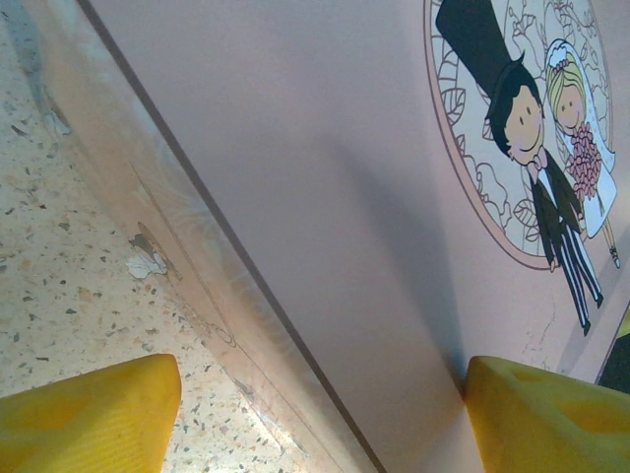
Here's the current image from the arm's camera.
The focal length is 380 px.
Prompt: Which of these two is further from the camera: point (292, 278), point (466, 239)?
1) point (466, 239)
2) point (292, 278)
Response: 1

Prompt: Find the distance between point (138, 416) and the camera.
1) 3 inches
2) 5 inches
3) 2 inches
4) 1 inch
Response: 1

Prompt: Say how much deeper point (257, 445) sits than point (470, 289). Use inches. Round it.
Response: 2 inches

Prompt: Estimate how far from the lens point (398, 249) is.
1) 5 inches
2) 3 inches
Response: 2

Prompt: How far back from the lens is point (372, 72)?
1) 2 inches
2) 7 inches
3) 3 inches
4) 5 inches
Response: 3

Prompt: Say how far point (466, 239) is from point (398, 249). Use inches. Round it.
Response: 1 inch

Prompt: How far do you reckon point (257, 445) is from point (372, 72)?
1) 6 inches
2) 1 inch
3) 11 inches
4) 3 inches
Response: 1

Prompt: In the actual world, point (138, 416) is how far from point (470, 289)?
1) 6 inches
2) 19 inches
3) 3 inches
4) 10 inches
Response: 3

